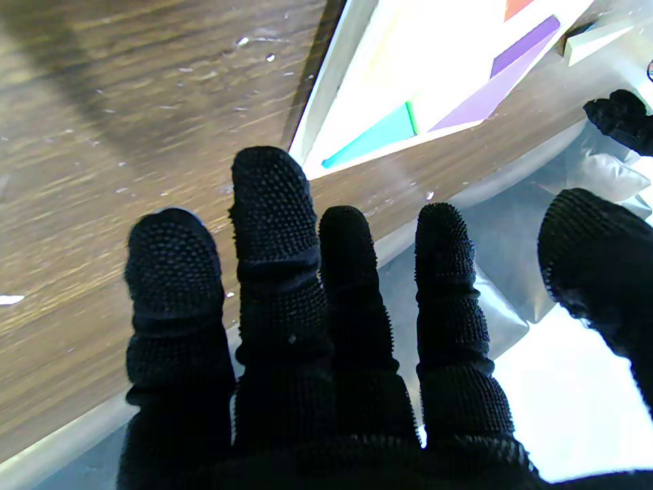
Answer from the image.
the point at column 102, row 295 range from camera (meters)	0.182
the point at column 599, row 228 observed depth (meters)	0.069
the point at column 507, row 357 depth beyond the point at column 26, row 202 (meters)	0.405
